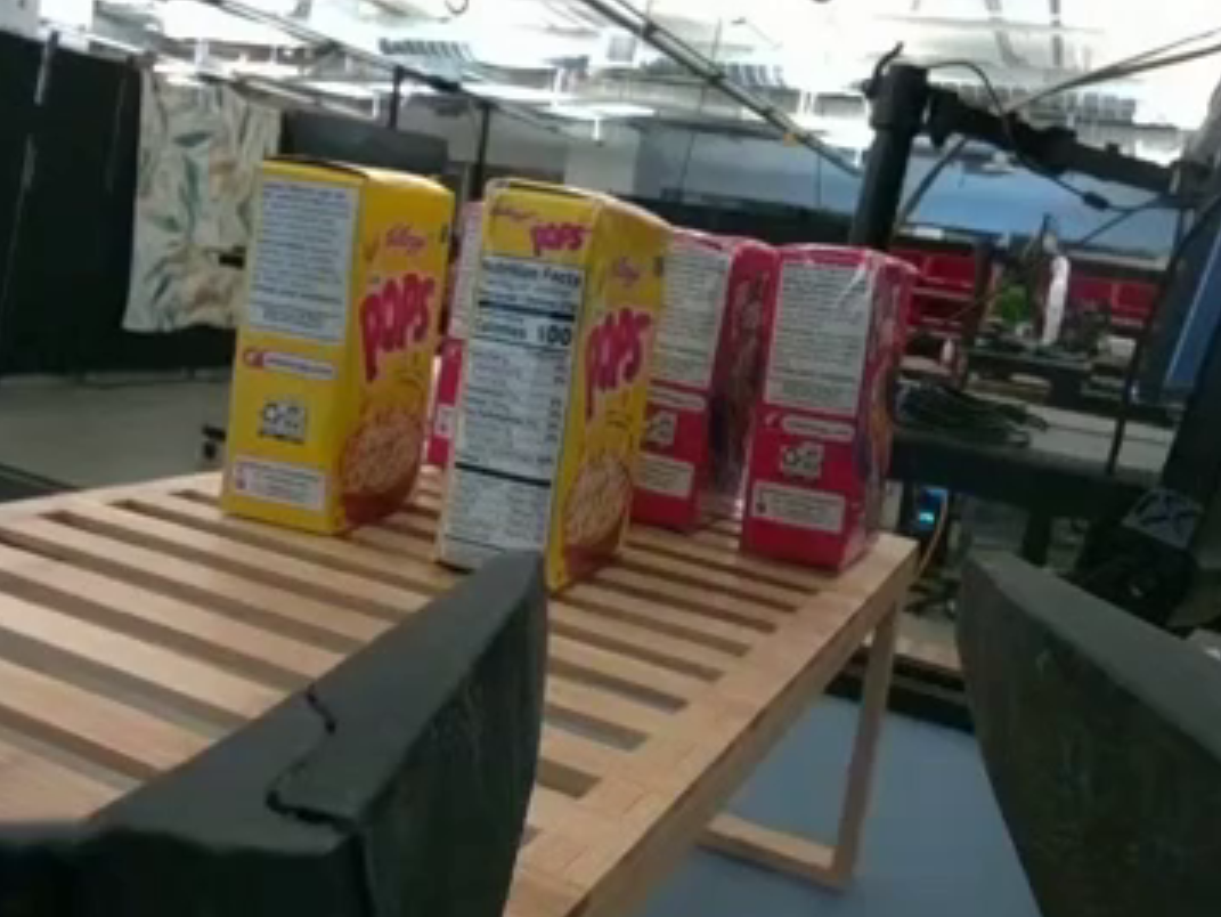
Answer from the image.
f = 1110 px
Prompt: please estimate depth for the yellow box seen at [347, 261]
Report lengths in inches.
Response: 14.1in

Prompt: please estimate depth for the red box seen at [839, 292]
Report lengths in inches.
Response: 16.3in

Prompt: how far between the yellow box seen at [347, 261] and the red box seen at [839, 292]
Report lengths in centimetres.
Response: 17.7cm

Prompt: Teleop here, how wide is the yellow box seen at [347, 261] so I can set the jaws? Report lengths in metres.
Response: 0.068m

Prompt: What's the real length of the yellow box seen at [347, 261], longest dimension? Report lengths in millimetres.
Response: 118mm

